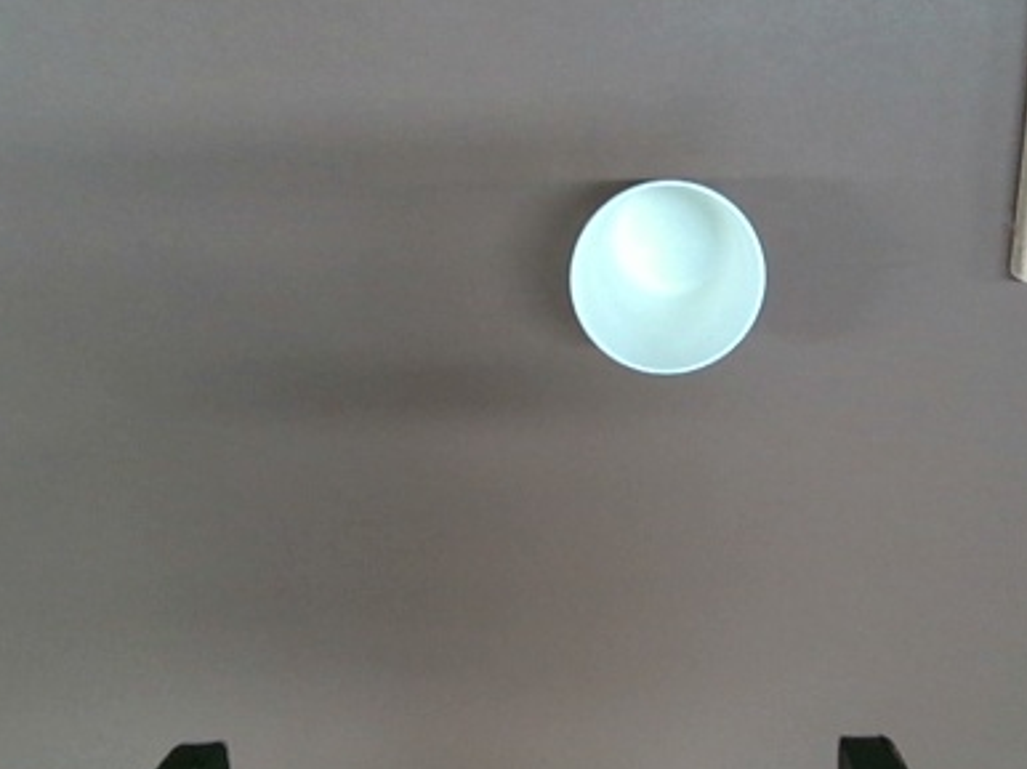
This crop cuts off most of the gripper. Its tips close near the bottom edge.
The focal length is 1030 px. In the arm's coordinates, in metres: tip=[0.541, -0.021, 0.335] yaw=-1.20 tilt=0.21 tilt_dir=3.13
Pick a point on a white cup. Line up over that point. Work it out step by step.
White cup: at (669, 267)
Spot straight below the gripper: (621, 314)
Gap right in the picture ≈ 0.019 m
Gap up in the picture ≈ 0.011 m
Picture right, in the arm's axes = (cos(yaw), sin(yaw)) = (cos(-1.20), sin(-1.20)) = (0.362, -0.932)
Picture up, in the arm's axes = (-sin(yaw), cos(yaw)) = (0.932, 0.362)
Move = gap right * picture right + gap up * picture up = 0.019 * (0.362, -0.932) + 0.011 * (0.932, 0.362) = (0.017, -0.014) m
Goal = tip + move = (0.541, -0.021) + (0.017, -0.014) = (0.558, -0.035) m
Length of the move = sqrt(0.017^2 + (-0.014)^2) = 0.022 m
Already lined up (within 0.02 m)? 0.022 >= 0.02, so no
